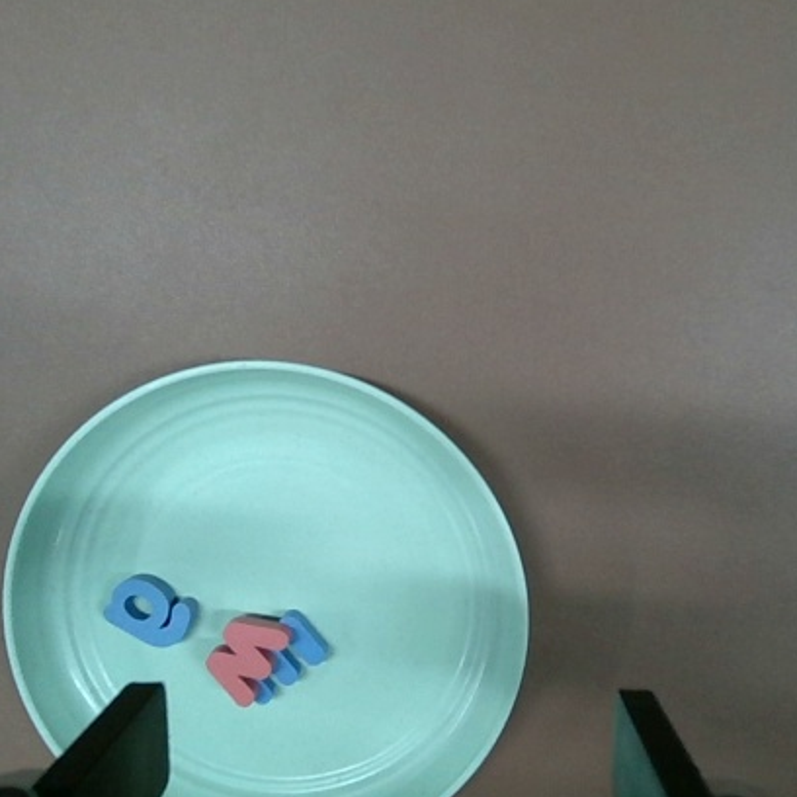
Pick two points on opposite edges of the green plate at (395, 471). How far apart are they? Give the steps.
Actual span ≈ 19.8 cm
Edge pixels: (65, 441), (470, 777)
Span in pixels = √((470 − 65)² + (777 − 441)²) = 526 px
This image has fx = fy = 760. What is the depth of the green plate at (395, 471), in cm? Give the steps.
Distance = focal length × actual span / span in pixels = 760 × 19.8 / 526 = 28.6 cm
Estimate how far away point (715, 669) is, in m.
0.319
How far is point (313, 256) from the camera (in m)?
0.294
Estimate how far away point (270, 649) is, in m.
0.300
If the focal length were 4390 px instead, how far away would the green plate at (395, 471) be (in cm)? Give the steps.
Distance = focal length × actual span / span in pixels = 4390 × 19.8 / 526 = 165.3 cm
